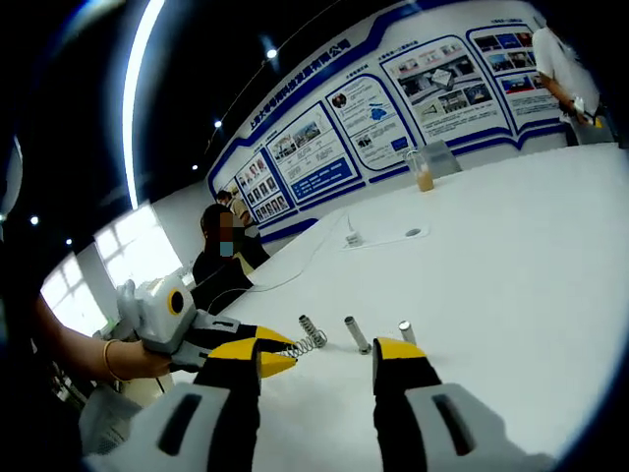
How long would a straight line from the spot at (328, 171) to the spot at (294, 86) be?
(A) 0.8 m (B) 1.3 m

(B) 1.3 m

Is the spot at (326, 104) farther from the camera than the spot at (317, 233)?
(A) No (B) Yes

(B) Yes

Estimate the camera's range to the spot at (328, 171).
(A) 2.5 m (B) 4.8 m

(A) 2.5 m

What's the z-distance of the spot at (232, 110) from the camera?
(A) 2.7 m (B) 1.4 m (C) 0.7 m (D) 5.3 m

(A) 2.7 m

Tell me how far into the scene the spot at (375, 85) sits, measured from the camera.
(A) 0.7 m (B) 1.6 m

(B) 1.6 m

